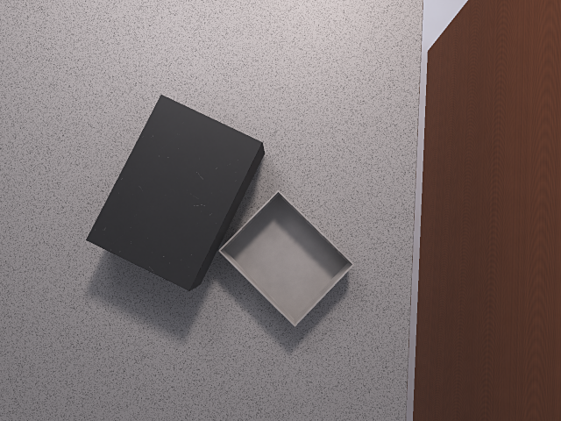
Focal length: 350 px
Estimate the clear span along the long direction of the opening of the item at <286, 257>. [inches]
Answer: 6.2 inches
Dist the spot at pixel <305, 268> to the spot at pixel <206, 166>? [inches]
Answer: 8.8 inches
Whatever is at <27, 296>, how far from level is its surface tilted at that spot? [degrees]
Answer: 0 degrees
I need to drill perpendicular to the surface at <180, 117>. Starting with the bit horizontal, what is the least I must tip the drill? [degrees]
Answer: 90 degrees
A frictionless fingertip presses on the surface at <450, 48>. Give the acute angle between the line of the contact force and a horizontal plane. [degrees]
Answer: 0 degrees
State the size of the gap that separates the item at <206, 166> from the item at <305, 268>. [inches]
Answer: 0.3 inches
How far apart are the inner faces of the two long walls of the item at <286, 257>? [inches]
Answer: 4.9 inches
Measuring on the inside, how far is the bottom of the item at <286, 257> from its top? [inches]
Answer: 1.5 inches
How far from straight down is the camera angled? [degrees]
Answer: 4 degrees
